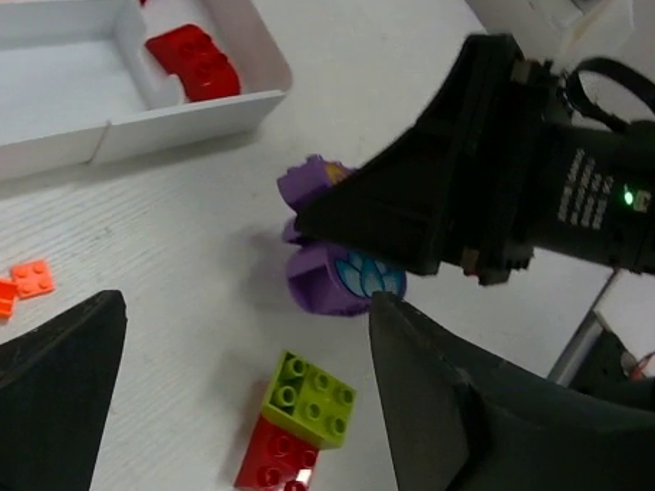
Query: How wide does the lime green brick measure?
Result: 4.5 cm
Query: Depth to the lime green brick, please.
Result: 27.8 cm
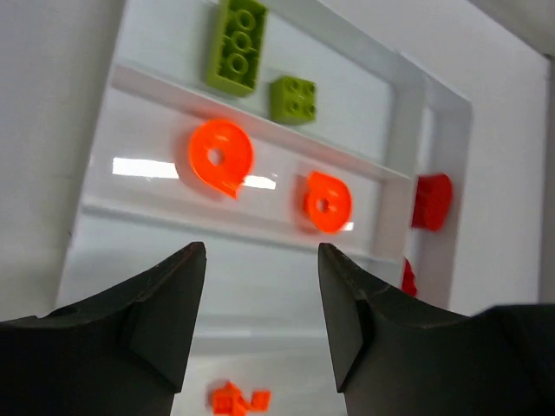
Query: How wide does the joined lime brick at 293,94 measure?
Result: 3.6 cm
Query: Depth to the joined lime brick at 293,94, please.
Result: 26.8 cm
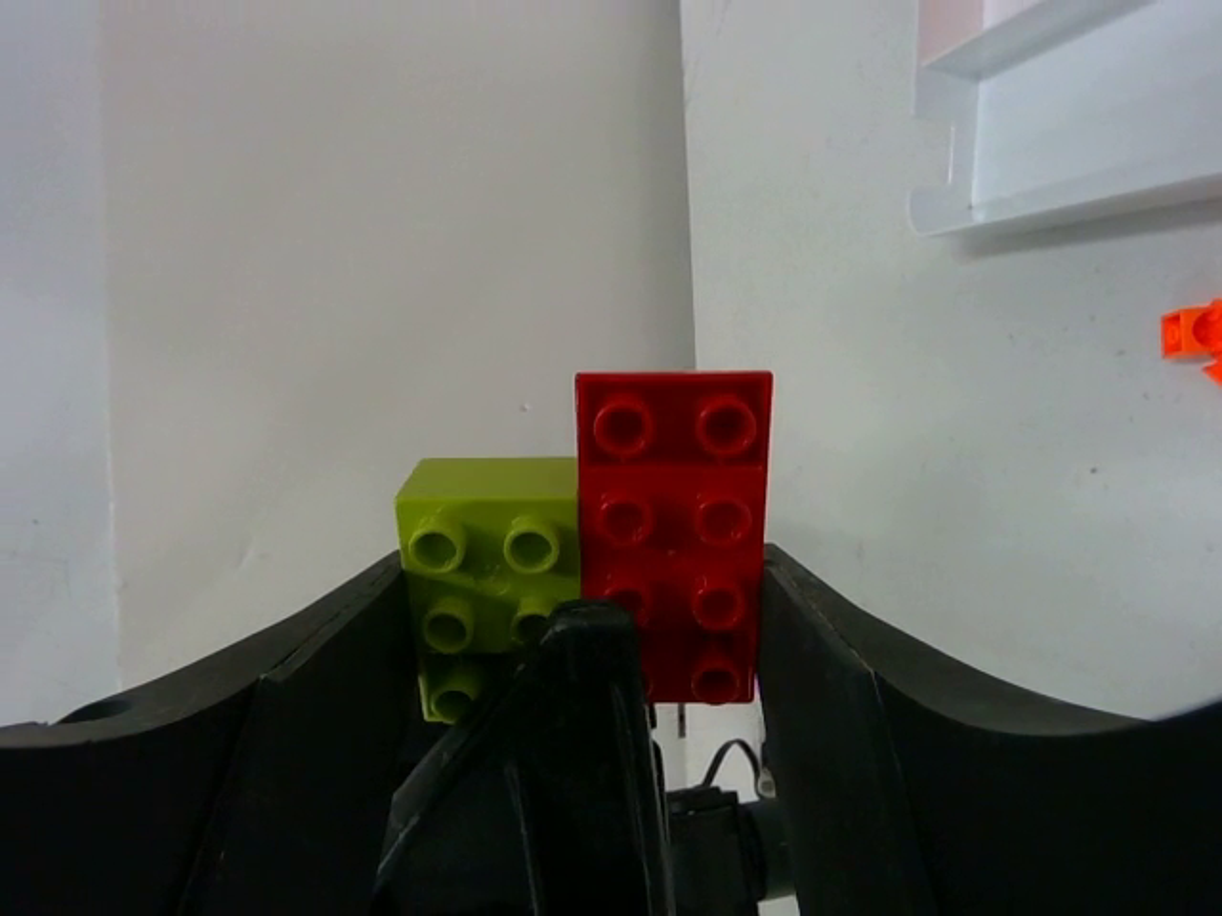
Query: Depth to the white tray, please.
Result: 30.2 cm
